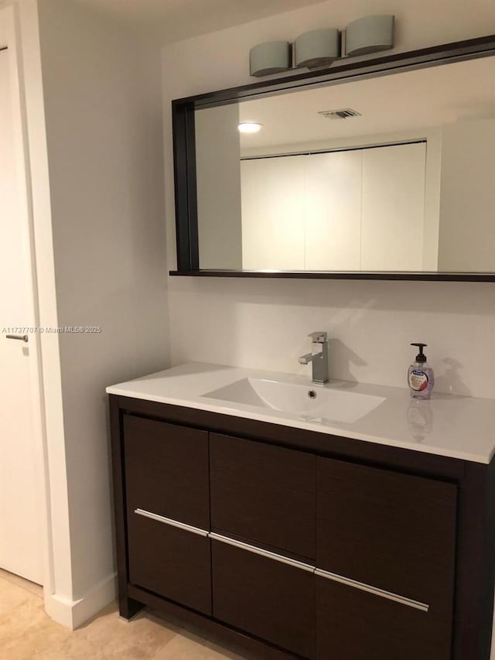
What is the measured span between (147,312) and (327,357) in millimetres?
789

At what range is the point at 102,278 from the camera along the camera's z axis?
211 centimetres

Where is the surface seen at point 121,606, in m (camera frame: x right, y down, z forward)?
(-0.47, 1.03, 2.11)

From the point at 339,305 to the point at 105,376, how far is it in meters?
0.91

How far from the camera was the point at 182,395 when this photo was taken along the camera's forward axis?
188 cm

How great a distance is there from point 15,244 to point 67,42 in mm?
720

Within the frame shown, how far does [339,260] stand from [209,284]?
2.02 feet

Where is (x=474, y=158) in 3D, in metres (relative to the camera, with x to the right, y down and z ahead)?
(0.67, -0.51, 1.68)

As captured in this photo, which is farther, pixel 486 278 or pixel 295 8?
pixel 295 8

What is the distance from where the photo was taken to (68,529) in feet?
6.71

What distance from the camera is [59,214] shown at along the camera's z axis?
75.6 inches

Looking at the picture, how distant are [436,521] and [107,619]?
4.49ft

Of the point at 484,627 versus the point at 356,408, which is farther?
the point at 356,408

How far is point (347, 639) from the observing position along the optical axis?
1.59m

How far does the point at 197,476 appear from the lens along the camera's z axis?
6.04ft

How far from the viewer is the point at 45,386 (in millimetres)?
2010

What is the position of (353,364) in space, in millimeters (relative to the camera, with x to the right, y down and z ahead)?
(381, 125, 2029)

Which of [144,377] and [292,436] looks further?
[144,377]

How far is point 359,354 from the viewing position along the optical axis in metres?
2.01

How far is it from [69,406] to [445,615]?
1.34 meters

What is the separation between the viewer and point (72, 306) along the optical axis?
1994 mm
